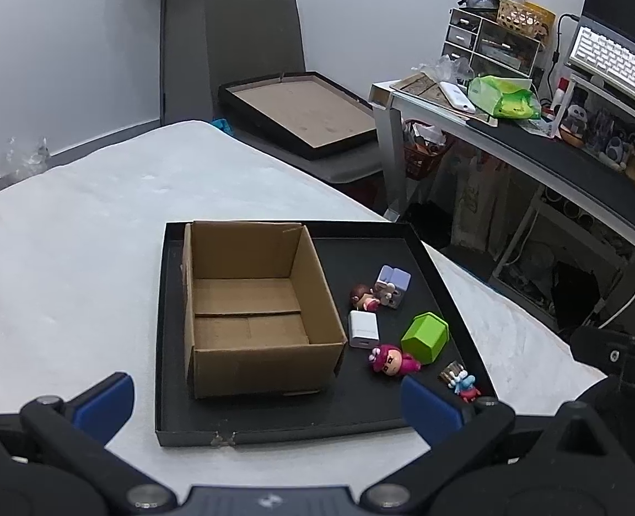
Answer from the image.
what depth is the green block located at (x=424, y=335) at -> 0.488 m.
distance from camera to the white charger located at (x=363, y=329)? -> 0.508 m.
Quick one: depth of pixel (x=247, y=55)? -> 1.043 m.
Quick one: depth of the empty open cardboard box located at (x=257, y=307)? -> 0.510 m.
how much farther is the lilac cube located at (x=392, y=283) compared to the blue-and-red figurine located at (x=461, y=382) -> 0.076 m.
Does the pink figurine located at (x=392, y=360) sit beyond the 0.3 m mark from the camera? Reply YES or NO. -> YES.
